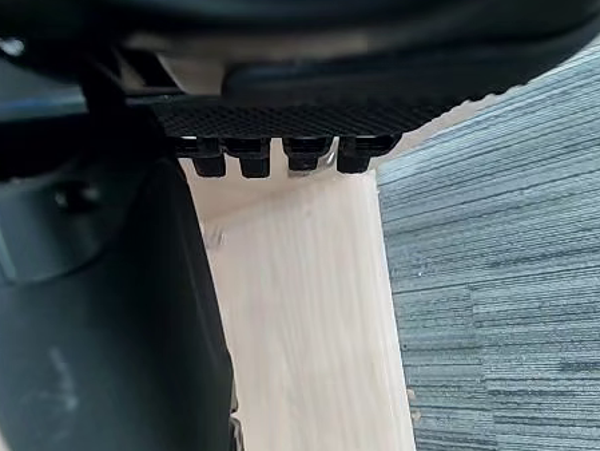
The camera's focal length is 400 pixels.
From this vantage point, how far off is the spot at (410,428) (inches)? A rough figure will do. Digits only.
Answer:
24
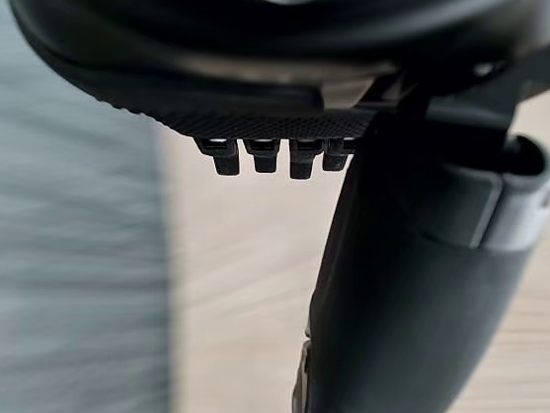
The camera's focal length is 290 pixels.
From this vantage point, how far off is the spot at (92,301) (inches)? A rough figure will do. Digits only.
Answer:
22
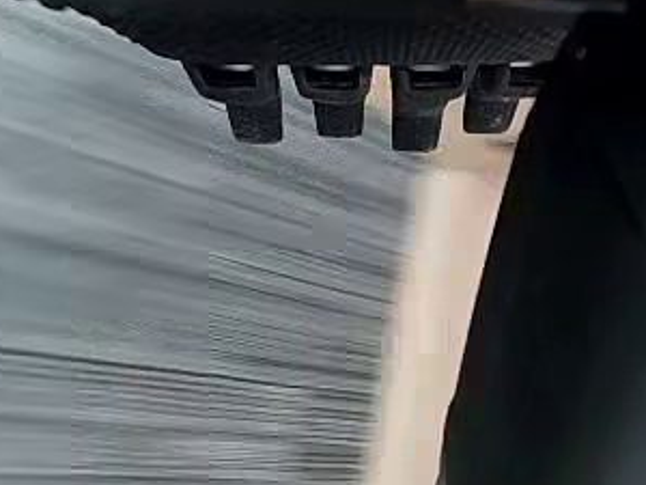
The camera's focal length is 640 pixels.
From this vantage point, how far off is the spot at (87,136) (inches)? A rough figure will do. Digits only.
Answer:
24
